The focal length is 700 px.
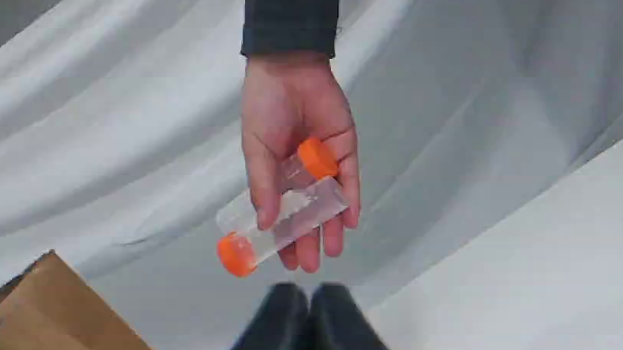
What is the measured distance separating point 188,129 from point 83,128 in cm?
14.4

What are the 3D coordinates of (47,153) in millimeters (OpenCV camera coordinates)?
(-372, -30, 981)

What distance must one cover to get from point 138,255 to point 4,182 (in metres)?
0.21

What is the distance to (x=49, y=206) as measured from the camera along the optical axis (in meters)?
1.00

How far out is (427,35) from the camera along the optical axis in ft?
3.47

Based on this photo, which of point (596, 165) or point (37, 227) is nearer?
point (596, 165)

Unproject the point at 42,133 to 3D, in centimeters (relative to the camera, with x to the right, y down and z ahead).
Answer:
(-37.6, -5.8, 97.5)

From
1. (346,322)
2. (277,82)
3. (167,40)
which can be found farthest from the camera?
(167,40)

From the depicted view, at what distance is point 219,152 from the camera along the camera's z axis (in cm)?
103.8

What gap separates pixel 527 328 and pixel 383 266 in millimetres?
682

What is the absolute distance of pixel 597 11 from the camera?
1.11m

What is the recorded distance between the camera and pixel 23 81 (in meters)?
0.93

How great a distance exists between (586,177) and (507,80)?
20.63 inches

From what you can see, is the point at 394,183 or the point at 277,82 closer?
the point at 277,82

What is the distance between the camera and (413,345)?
0.60 m

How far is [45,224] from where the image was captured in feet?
3.35

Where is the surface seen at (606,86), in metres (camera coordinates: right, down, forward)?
(0.486, -0.145, 1.156)

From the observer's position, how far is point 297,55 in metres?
0.47

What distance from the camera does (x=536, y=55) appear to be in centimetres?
112.1

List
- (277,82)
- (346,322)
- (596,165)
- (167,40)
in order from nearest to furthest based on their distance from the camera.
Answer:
(346,322), (277,82), (596,165), (167,40)

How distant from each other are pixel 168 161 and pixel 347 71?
298mm

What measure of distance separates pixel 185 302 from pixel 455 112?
0.53 m

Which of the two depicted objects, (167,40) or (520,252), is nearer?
(520,252)
